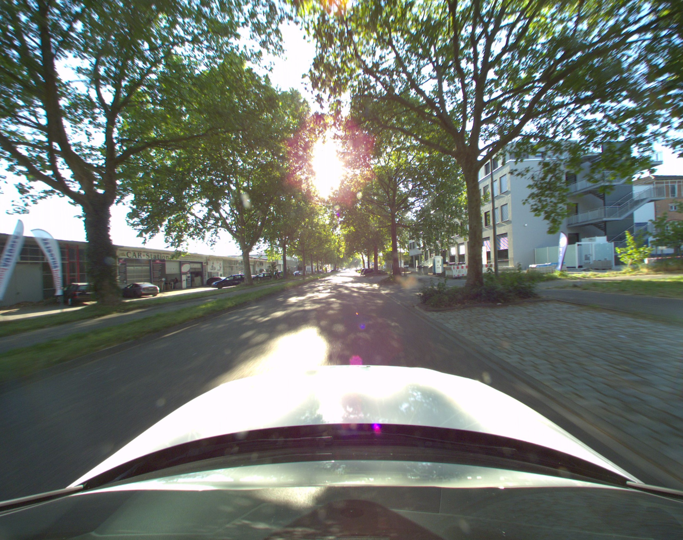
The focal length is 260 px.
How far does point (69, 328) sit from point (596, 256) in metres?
33.7

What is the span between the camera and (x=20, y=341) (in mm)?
5567

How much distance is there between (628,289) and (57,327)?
1816 centimetres

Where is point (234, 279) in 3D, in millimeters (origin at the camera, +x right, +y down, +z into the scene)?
(-13194, 1326, 30217)

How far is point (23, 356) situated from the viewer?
14.4ft

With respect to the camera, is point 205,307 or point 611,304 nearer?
point 611,304

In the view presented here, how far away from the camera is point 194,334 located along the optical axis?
663 centimetres

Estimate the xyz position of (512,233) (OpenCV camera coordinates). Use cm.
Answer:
(1821, -377, 2801)

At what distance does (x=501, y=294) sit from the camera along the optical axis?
28.8ft

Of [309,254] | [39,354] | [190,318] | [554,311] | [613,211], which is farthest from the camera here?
[309,254]

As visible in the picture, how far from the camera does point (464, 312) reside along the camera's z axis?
25.9 ft

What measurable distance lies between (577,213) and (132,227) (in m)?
40.5

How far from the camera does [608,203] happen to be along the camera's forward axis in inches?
991

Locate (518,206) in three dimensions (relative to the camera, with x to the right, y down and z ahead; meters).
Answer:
(18.72, -6.66, 27.79)

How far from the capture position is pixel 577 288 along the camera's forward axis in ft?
34.7

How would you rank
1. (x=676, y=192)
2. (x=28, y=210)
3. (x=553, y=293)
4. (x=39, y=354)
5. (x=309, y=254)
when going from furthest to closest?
(x=309, y=254)
(x=676, y=192)
(x=28, y=210)
(x=553, y=293)
(x=39, y=354)

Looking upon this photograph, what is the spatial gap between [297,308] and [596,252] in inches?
1076

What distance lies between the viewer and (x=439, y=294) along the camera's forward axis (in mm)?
9484

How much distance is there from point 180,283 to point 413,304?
3831 cm

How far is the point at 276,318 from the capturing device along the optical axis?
8.25m

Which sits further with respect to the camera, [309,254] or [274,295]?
[309,254]

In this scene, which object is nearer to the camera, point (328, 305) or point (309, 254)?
point (328, 305)

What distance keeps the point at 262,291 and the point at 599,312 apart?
51.5 ft
